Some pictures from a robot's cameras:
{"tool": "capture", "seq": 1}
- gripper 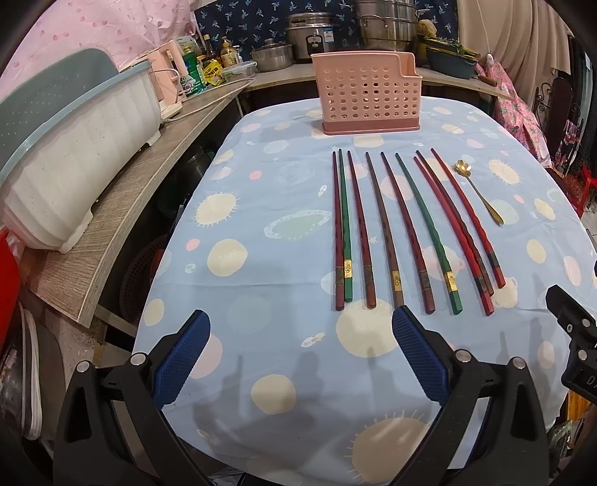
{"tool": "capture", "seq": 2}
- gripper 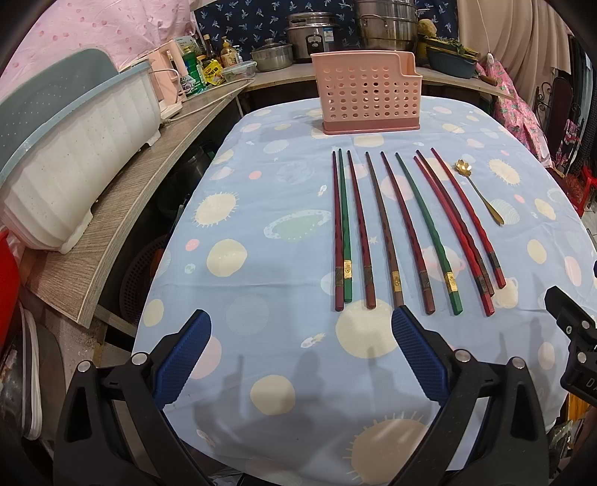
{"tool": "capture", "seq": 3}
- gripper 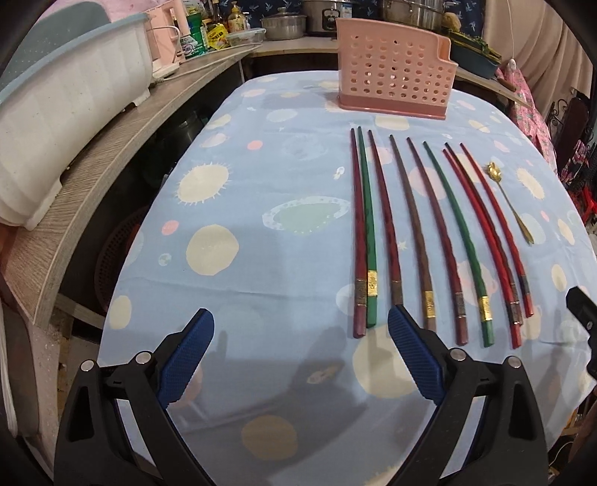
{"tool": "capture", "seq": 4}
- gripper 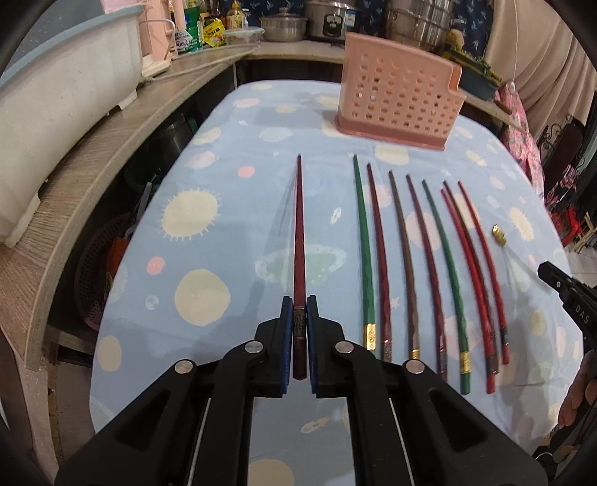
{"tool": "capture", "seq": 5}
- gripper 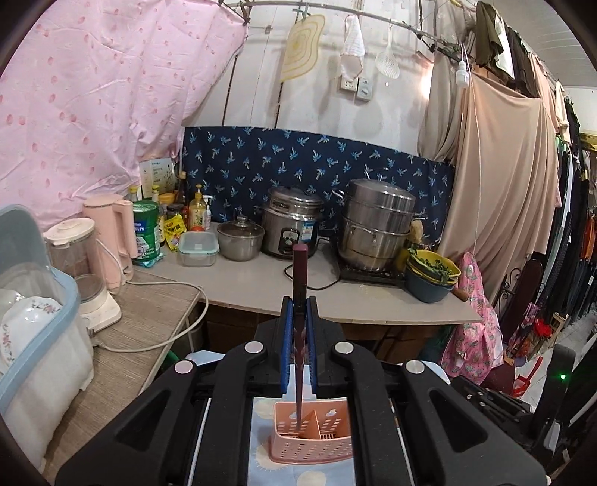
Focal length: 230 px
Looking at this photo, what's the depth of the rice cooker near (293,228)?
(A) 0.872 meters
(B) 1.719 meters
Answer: A
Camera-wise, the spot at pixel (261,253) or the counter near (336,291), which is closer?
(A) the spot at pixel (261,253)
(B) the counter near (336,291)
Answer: B
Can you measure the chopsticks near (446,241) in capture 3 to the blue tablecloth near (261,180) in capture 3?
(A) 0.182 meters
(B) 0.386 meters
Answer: A
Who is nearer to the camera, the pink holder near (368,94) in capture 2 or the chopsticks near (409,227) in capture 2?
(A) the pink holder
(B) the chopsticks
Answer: B
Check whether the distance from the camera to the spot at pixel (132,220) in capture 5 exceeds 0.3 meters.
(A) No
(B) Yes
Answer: B
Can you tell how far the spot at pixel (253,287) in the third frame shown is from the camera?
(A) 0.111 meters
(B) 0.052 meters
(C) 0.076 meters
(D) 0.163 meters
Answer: D
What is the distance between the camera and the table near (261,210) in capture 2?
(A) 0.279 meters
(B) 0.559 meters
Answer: A
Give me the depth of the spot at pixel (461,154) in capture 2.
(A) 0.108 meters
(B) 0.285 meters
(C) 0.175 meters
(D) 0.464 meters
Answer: B
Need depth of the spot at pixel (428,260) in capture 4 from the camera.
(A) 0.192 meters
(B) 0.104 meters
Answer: A
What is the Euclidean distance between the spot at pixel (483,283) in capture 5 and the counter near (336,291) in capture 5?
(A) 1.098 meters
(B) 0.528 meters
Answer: A
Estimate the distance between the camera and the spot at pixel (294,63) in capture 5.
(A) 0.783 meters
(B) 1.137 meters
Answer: A
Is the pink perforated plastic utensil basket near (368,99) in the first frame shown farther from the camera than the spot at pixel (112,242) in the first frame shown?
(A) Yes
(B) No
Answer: A
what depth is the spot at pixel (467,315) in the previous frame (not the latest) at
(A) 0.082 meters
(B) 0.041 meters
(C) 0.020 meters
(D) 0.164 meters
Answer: D
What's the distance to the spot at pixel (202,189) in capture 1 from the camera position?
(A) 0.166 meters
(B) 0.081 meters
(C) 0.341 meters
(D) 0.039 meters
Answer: C
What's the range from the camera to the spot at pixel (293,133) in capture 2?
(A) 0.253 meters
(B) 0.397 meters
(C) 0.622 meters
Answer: B
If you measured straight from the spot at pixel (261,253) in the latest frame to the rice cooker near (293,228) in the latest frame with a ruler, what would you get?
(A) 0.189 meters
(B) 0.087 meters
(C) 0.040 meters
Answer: A
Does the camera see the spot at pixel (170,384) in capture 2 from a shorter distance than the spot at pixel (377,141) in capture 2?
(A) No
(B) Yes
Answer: B
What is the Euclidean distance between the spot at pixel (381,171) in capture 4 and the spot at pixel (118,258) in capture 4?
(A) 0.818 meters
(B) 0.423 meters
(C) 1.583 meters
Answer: B
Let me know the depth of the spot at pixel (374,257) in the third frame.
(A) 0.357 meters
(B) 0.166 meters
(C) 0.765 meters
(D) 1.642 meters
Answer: B
